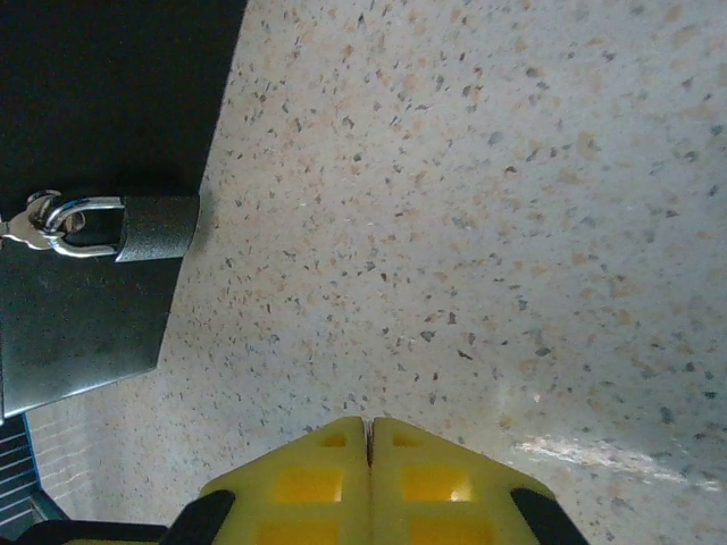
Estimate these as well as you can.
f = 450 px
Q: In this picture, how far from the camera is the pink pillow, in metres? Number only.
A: no pink pillow visible
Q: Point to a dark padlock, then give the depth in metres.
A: <159, 227>, 0.170 m
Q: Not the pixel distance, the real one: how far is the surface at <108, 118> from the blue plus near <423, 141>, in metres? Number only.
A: not in frame
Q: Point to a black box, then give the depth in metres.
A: <102, 80>, 0.135 m
